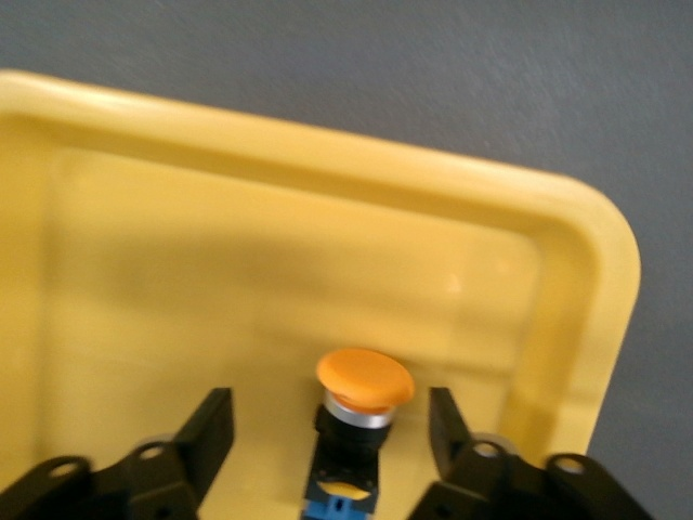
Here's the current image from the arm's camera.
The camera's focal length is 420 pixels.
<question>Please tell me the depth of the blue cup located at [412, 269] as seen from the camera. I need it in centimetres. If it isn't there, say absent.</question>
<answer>absent</answer>
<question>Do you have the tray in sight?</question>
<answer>yes</answer>
